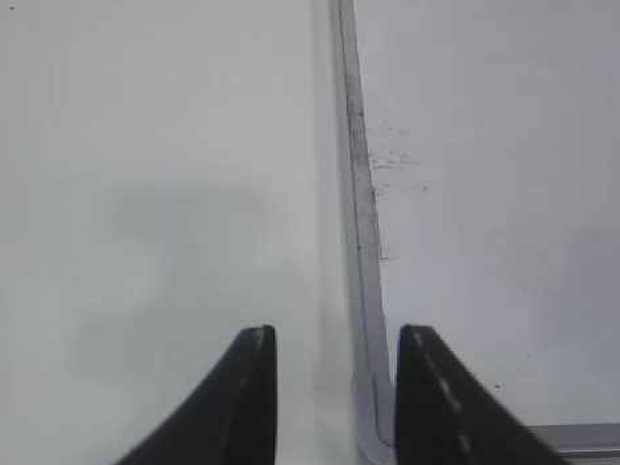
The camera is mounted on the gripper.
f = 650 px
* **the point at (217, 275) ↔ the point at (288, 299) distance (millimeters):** 45
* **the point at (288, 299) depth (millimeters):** 370
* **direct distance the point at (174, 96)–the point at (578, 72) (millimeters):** 290
